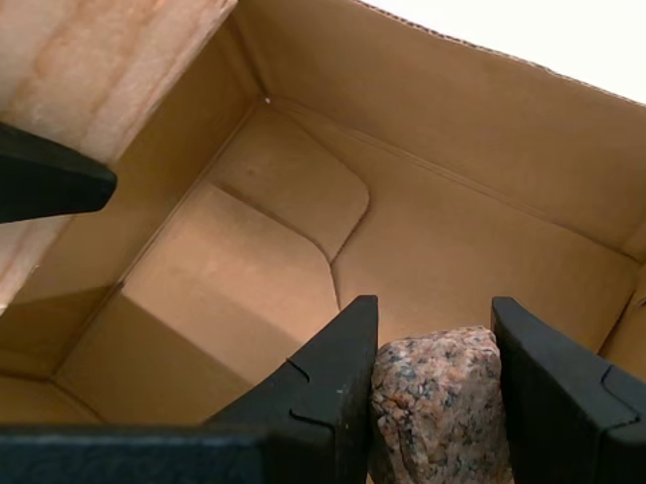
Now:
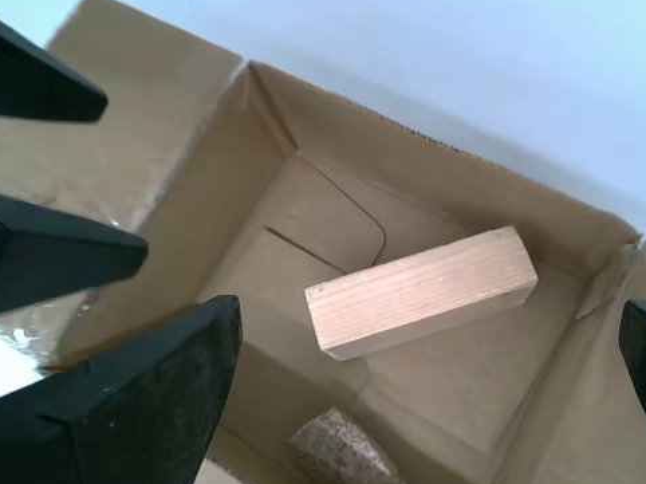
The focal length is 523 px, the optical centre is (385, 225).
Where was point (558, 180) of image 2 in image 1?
hidden
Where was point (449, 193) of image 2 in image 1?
[459, 132]
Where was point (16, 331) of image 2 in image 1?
out of view
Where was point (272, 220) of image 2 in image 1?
[227, 176]
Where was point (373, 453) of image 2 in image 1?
out of view
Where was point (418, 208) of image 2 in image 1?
[416, 164]
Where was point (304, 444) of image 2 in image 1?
hidden
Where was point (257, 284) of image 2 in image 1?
[200, 256]
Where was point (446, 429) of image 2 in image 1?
hidden
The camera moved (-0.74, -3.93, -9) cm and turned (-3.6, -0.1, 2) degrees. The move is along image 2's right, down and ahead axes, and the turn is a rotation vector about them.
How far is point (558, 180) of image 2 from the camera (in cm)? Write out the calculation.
In image 1: hidden, so can't triangulate
Depth by eye ≈ 37.2 cm
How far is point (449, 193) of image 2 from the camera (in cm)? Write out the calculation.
In image 1: (459, 132)
Lens distortion: small
Corrected for the turn = (459, 132) rotated by (3.6, 0.1, -2) degrees = (457, 95)
Shift in y = 95 - 193 = -98 px
Pixels from centre = 95 - 225 = -130 px
Depth = (focal length × move down - pixels from centre × move ahead) / shift = (523 × (-3.93) - (-130) × (-9)) / (-98) = (-2055.39 - 1170) / (-98) = -3225.39 / (-98) = 32.9 cm
